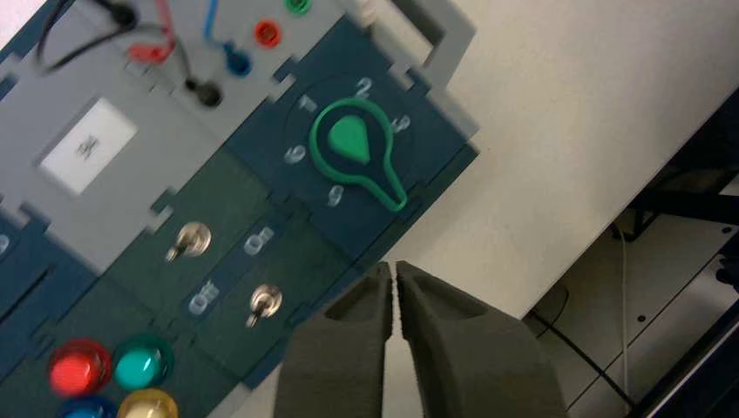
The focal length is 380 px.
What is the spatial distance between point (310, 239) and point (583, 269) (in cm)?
46.5

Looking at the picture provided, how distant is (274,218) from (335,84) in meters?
0.084

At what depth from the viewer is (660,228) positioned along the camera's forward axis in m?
0.526

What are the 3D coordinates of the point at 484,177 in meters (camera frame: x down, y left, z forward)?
(-0.028, -0.098, 0.322)

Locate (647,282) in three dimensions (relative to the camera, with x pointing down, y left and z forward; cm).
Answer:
(9.3, -35.7, 48.0)

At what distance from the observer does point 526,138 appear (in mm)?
322

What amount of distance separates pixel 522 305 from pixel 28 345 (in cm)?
35.8

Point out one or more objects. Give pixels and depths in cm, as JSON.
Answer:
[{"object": "knob", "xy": [350, 138], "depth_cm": 19.7}]

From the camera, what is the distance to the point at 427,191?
22.7cm

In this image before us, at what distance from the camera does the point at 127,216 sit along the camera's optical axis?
210 mm

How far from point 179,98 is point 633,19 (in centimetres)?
36.1

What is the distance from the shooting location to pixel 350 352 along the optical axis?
74 mm

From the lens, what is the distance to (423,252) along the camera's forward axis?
0.325 m

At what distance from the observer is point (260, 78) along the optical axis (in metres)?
0.208

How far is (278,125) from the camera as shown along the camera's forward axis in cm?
21.3

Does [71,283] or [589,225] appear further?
[589,225]

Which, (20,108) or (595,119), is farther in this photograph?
(595,119)
